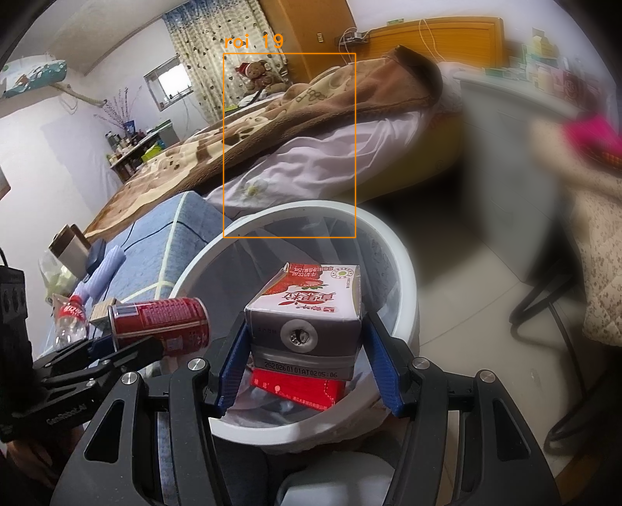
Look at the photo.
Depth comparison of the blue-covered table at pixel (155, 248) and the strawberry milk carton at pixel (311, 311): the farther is the blue-covered table.
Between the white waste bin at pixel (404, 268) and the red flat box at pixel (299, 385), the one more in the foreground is the white waste bin.
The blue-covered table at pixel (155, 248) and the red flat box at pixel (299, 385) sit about 11.8 inches from each other.
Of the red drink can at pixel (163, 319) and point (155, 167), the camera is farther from point (155, 167).
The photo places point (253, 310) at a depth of 3.9 inches.
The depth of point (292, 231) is 11.2 inches.
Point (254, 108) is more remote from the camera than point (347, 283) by 47.2 inches.
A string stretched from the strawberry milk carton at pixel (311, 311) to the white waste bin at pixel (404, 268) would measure 3.9 inches.
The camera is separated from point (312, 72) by 59.6 inches.
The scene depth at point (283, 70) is 77.4 inches.
